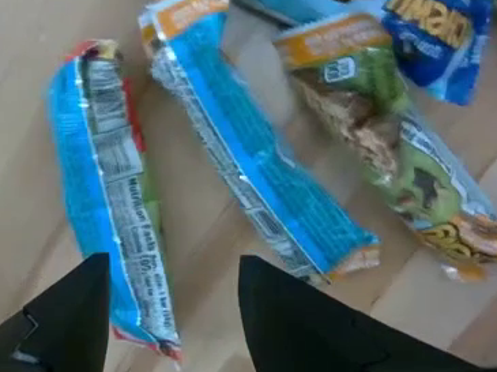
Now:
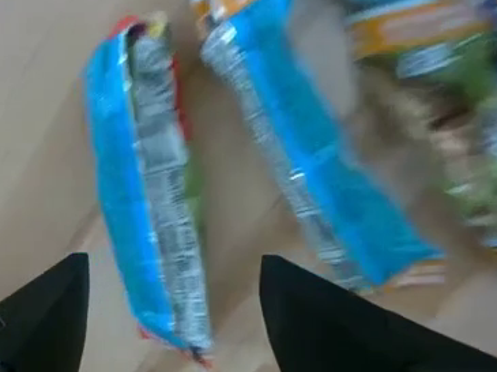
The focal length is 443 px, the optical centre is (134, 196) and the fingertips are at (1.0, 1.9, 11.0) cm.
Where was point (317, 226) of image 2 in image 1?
[266, 221]
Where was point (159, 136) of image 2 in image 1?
[117, 147]
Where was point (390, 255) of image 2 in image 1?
[333, 244]
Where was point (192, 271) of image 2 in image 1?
[156, 270]
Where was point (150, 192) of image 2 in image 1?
[111, 199]
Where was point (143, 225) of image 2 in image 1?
[107, 229]
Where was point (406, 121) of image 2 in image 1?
[333, 123]
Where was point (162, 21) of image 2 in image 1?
[113, 46]
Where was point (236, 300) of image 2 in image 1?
[200, 296]
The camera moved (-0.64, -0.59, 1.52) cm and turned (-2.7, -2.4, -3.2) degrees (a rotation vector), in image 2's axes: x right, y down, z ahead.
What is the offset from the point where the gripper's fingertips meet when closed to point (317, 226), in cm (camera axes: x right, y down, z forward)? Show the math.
Same point in image 1: (266, 221)
Lens distortion: small
Without the rotation = (266, 221) rotated by (2.7, 2.4, 3.2) degrees = (285, 208)
Shift in x = 285 − 317 = -32 px
Pixels from centre = 285 − 134 = 151 px
Depth = (focal length × move right − pixels from centre × move ahead) / shift = (443 × (-0.64) − 151 × 1.52) / (-32) = (-283.52 − 229.52) / (-32) = -513.04 / (-32) = 16.0 cm
Right of the camera = (x − centre x) × depth / focal length = (317 − 134) × 16.0 / 443 = 6.6 cm
Down from the camera = (y − centre y) × depth / focal length = (226 − 196) × 16.0 / 443 = 1.1 cm
From the fingertips = (right, down, depth) − fingertips = (6.6, 1.1, 16.0) − (1.0, 1.9, 11.0) = (5.6, -0.8, 5.0) cm
Between the fingers? no
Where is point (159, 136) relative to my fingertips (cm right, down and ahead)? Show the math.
Same point in image 1: (117, 147)
Lens distortion: small
Without the rotation = (117, 147) rotated by (2.7, 2.4, 3.2) degrees = (139, 125)
Shift in x = 139 − 159 = -20 px
Pixels from centre = 139 − 134 = 5 px
Depth = (focal length × move right − pixels from centre × move ahead) / shift = (443 × (-0.64) − 5 × 1.52) / (-20) = (-283.52 − 7.6) / (-20) = -291.12 / (-20) = 14.6 cm
Right of the camera = (x − centre x) × depth / focal length = (159 − 134) × 14.6 / 443 = 0.8 cm
Down from the camera = (y − centre y) × depth / focal length = (136 − 196) × 14.6 / 443 = -2.0 cm
From the fingertips = (right, down, depth) − fingertips = (0.8, -2.0, 14.6) − (1.0, 1.9, 11.0) = (-0.2, -3.9, 3.6) cm
Between the fingers? no
